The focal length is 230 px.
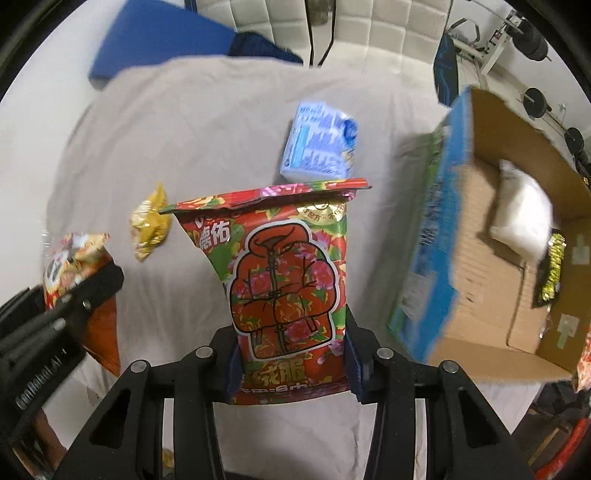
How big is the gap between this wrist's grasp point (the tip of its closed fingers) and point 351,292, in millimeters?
129

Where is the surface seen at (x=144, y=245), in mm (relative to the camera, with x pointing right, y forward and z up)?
(-202, 259, 6)

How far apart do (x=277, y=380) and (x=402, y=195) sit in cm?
23.5

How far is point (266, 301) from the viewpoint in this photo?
8.6cm

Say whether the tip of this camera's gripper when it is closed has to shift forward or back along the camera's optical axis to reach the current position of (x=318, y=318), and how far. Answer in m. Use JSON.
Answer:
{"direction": "back", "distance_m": 0.041}

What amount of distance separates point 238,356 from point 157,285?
0.805 ft

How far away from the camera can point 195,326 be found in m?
0.258

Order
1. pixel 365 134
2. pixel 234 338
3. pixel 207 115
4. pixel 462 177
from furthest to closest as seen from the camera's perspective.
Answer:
1. pixel 207 115
2. pixel 365 134
3. pixel 462 177
4. pixel 234 338

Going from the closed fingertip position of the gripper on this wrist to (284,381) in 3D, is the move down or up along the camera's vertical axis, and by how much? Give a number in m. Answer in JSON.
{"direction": "down", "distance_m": 0.021}

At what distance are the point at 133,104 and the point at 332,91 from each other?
377 millimetres

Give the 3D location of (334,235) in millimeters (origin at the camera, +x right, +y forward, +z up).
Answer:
(15, 86, 6)

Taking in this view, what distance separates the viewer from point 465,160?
0.432 ft

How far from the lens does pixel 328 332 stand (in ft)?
0.291

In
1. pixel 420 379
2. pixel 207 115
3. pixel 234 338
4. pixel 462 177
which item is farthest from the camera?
pixel 207 115

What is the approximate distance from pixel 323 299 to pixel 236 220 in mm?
45

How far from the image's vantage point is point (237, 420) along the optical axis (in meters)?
0.244

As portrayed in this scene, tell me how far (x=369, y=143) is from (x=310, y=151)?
8.4 cm

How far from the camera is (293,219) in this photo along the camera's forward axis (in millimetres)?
84

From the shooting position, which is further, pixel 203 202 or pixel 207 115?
pixel 207 115

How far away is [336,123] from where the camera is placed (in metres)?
0.220

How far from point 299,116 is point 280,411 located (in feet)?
1.206

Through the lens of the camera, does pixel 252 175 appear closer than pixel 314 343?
No

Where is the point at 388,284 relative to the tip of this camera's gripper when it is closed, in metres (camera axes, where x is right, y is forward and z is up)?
(0.104, 0.108, -0.001)

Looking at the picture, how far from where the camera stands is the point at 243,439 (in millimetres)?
242

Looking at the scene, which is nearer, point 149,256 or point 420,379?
point 420,379

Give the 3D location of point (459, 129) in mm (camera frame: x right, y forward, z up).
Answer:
(149, 142, 109)

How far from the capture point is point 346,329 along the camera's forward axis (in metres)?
0.092
